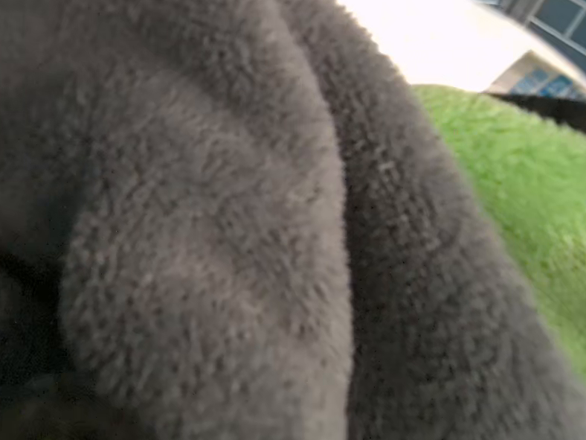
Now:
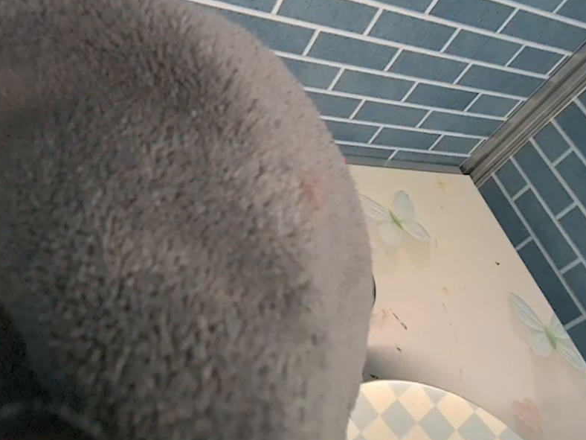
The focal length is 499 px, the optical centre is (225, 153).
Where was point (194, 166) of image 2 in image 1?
moved
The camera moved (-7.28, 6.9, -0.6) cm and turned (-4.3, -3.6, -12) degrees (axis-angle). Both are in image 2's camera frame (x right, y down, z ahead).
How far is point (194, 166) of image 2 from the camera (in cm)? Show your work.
Same point in image 1: it moved, so can't triangulate
Depth by eye ≈ 6.7 cm
